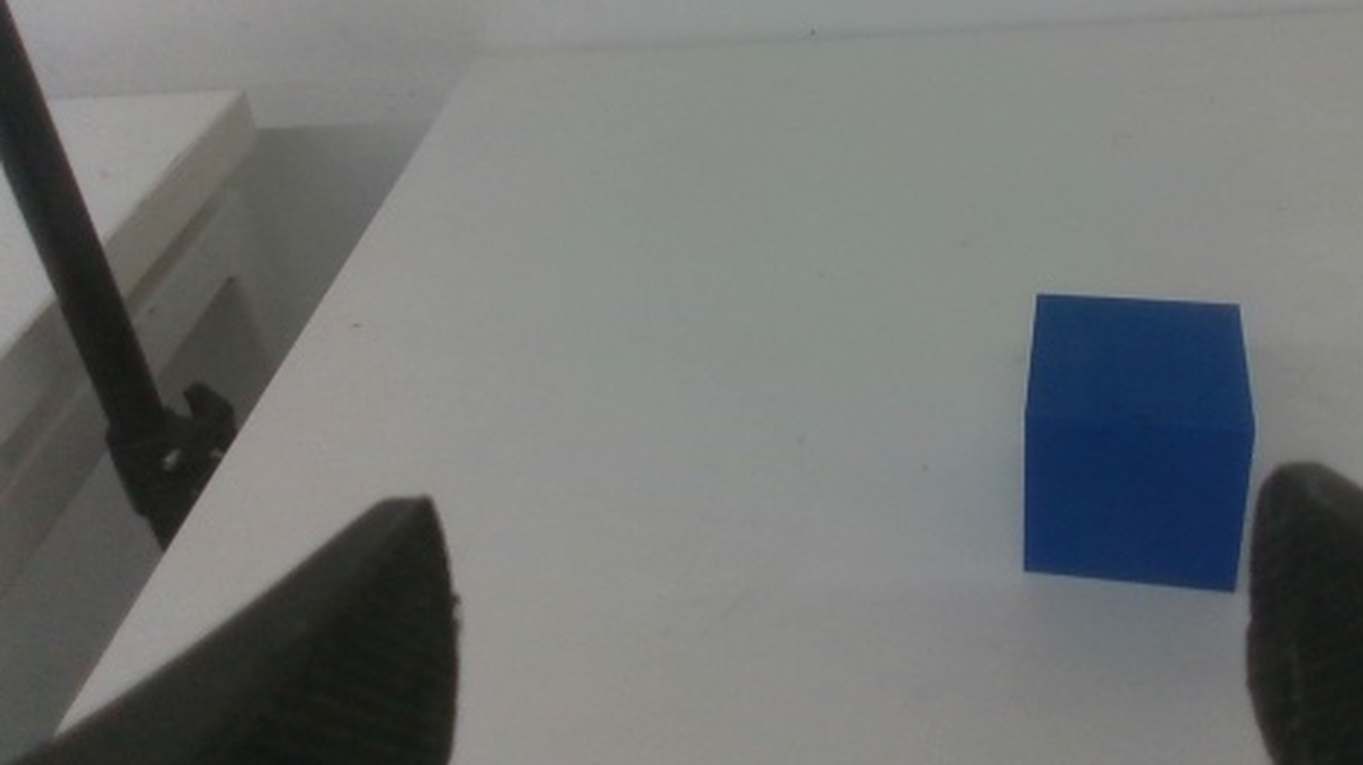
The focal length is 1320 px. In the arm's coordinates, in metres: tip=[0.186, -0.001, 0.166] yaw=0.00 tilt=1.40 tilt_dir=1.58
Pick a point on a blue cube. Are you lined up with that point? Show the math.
Blue cube: at (1142, 410)
Where the gripper would land if lowered straight down: below the image
Offset right in the image ≈ 0.065 m
Offset up in the image ≈ 0.154 m
Image right, in the arm's axes = (cos(yaw), sin(yaw)) = (cos(0.00), sin(0.00)) = (1.000, 0.000)
Image up, in the arm's axes = (-sin(yaw), cos(yaw)) = (0.000, 1.000)
Move = offset right × image right + offset up × image up = 0.065 × (1.000, 0.000) + 0.154 × (0.000, 1.000) = (0.065, 0.154) m
Goal = tip + move = (0.186, -0.001) + (0.065, 0.154) = (0.251, 0.153) m
Length of the move = √(0.065² + 0.154²) = 0.167 m
Lined up (within 0.02 m)? 0.167 ≥ 0.02, so no
